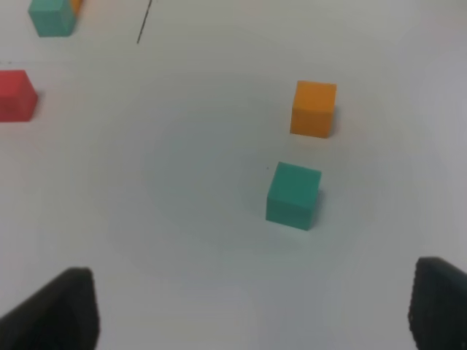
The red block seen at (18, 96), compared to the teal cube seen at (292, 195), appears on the left side in the image.
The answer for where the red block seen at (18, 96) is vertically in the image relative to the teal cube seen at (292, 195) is up.
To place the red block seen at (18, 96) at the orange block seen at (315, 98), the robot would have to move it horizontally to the right in the image.
